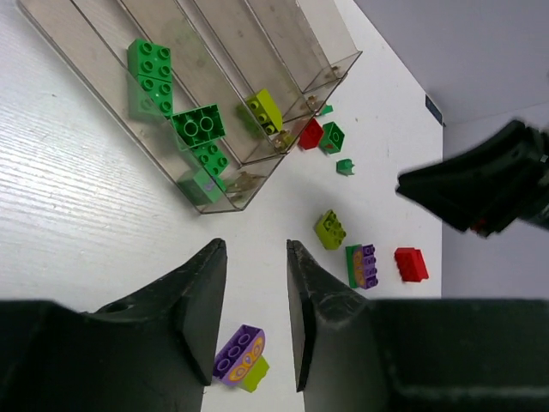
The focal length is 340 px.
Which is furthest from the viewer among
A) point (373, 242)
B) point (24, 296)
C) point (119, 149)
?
point (373, 242)

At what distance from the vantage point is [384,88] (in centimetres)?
64.7

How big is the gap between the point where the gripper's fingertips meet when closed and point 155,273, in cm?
18.5

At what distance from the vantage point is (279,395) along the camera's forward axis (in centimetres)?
39.3

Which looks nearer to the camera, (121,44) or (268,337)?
(121,44)

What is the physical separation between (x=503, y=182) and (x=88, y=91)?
1.188ft

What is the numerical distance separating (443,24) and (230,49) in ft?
1.517

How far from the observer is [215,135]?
0.321 metres

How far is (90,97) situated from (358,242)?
41.4 cm

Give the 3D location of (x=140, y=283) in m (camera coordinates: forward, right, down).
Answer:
(0.292, -0.111, 0.065)

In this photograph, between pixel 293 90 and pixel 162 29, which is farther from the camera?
pixel 293 90

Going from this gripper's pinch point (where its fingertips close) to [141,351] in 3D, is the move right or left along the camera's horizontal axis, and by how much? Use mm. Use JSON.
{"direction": "left", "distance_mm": 17}

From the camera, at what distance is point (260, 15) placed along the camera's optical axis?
16.52 inches

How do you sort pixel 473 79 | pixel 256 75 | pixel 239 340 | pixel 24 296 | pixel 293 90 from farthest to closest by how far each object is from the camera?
pixel 473 79 → pixel 293 90 → pixel 256 75 → pixel 239 340 → pixel 24 296

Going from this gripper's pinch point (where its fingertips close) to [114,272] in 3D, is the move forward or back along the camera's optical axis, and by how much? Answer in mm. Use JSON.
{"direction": "forward", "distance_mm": 129}

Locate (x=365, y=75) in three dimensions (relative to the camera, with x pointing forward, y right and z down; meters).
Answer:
(0.600, 0.175, -0.240)

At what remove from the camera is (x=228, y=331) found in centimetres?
35.0

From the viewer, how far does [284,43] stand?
1.468 ft

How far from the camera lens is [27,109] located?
246 millimetres

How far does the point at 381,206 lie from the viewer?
595 millimetres

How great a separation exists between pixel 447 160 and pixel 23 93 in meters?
0.371

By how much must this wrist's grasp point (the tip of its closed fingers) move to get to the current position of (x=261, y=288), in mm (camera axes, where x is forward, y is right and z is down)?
(238, -3, 75)

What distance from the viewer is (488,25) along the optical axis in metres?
0.605

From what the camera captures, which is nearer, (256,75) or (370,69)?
(256,75)

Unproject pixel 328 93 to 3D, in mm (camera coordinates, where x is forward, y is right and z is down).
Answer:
(401, 72, -137)

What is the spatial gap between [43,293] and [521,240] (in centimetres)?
85.9
